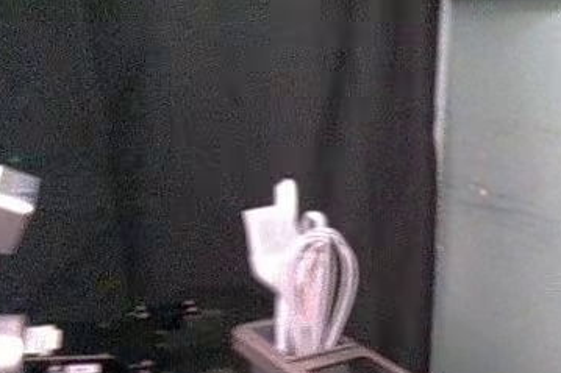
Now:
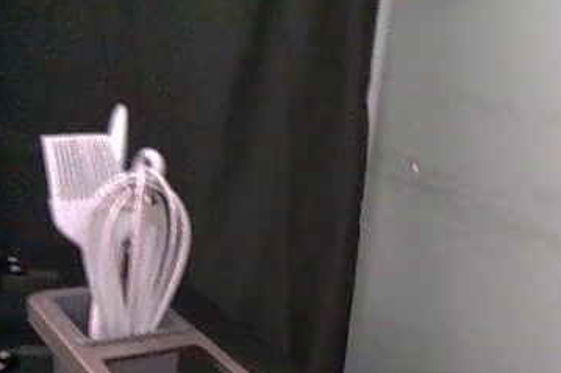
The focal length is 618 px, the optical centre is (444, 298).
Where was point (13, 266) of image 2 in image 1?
[190, 307]
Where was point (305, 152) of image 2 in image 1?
[382, 185]
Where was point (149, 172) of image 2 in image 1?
[322, 230]
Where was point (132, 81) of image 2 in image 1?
[235, 140]
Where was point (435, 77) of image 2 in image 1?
[495, 108]
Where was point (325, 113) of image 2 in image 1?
[398, 149]
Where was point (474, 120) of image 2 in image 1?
[534, 145]
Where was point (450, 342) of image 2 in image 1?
[527, 346]
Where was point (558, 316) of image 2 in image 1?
out of view
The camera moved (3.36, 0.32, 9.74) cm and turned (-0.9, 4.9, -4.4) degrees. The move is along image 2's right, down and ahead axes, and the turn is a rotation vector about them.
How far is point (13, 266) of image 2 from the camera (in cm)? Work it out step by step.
Match in image 1: (190, 307)
Lens distortion: too large to triangulate
Estimated depth ≈ 44.1 cm
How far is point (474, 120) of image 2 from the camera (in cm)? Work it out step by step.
Match in image 1: (534, 145)
Lens distortion: small
With the camera's turn undone = (534, 145) rotated by (0.9, -4.9, 4.4) degrees = (493, 141)
Shift in y = 141 - 120 = 21 px
Pixels from centre = 141 - 298 = -157 px
Depth = (focal length * move down - pixels from centre * move ahead) / shift = (618 * 0.32 - (-157) * 9.74) / 21 = (197.76 - (-1529.18)) / 21 = 1726.94 / 21 = 82.2 cm
